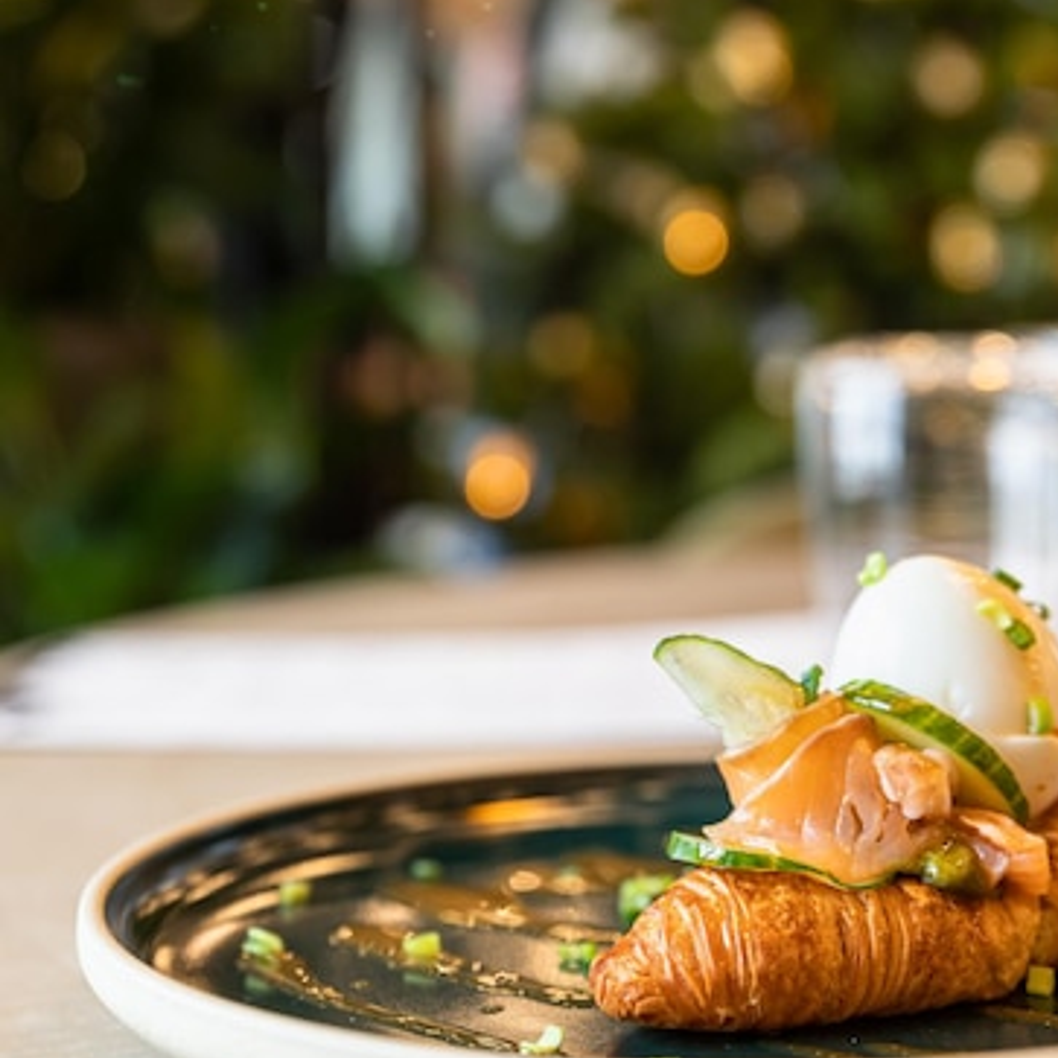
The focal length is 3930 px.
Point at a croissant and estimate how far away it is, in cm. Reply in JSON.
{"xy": [878, 931], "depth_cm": 86.2}
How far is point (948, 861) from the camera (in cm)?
88.3
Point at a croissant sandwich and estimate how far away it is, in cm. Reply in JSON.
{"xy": [890, 820], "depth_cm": 87.9}
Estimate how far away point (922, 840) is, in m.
0.88
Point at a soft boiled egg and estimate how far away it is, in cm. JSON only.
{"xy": [972, 663], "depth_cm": 96.3}
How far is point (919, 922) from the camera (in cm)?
86.8
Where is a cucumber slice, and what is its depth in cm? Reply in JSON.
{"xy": [756, 861], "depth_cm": 86.9}
